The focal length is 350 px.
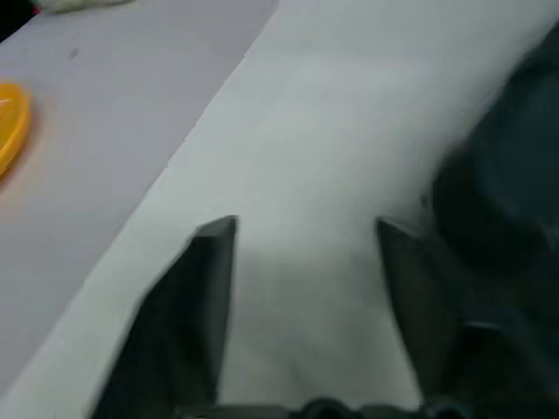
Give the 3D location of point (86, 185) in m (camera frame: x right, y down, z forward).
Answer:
(-0.107, -0.014, 0.190)

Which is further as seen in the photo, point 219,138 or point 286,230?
point 219,138

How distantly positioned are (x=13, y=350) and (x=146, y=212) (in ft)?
0.259

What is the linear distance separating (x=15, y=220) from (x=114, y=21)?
0.217m

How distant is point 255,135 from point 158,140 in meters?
0.062

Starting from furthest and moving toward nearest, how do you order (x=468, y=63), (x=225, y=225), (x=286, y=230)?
(x=468, y=63)
(x=286, y=230)
(x=225, y=225)

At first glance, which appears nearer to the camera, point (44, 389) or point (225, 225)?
point (225, 225)

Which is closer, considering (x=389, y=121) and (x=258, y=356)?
(x=258, y=356)

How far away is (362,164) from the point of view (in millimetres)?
136

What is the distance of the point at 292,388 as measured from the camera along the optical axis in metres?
0.103

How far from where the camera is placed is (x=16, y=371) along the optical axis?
0.137m

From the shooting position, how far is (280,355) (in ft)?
0.356

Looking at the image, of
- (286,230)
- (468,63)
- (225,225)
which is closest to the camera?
(225,225)

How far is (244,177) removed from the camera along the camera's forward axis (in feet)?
0.493

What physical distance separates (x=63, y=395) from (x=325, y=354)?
0.099 metres

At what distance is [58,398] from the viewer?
125 mm

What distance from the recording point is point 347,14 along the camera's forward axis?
0.198 metres

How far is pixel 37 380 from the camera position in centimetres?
13.2

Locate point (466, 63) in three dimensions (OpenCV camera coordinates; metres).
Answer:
(0.087, -0.068, 0.158)

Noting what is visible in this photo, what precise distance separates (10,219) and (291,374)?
0.186 meters

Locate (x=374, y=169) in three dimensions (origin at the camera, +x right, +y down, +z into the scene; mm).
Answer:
(37, -16, 134)

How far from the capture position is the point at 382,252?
0.105 metres
